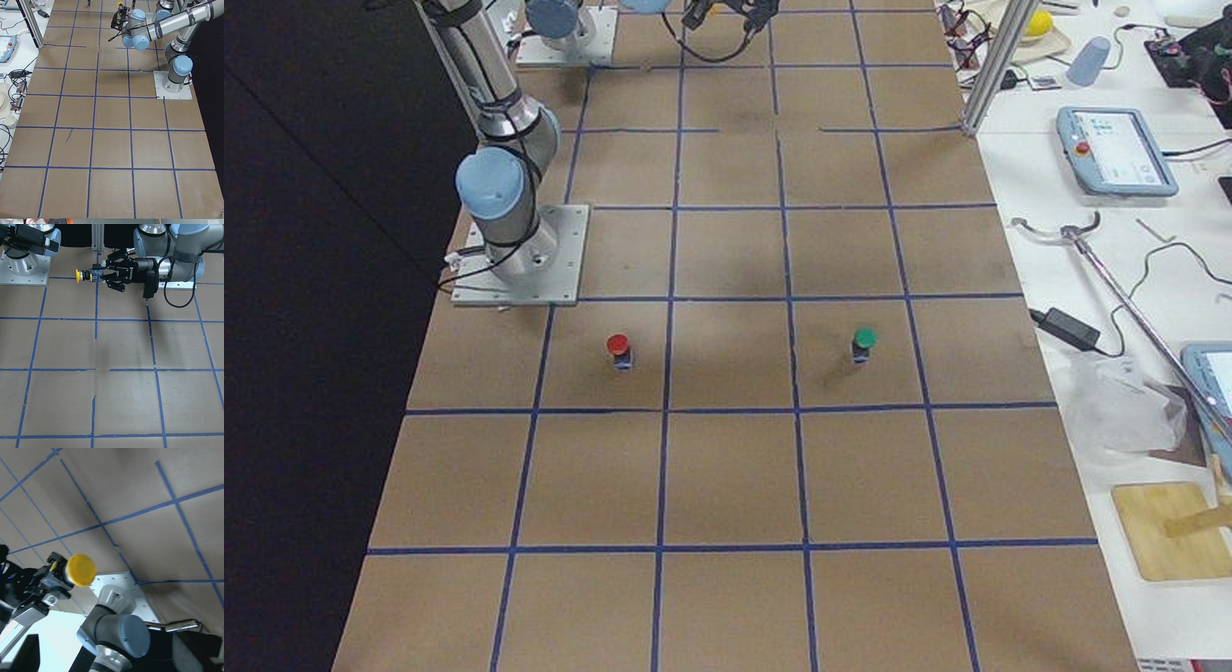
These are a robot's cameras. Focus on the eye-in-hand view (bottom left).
<question>how far up or down should you move the gripper, in its own frame, to line up on the cap near (81,570)?</question>
<answer>Target offset 0.02 m up.</answer>
<question>left/right distance from the fingertips to the cap near (81,570)</question>
<answer>Roughly 0.02 m to the left for the cap near (81,570).</answer>
<question>Could you estimate how far the cap near (81,570) is from the camera?</question>
<answer>Roughly 0.34 m from the viewpoint.</answer>
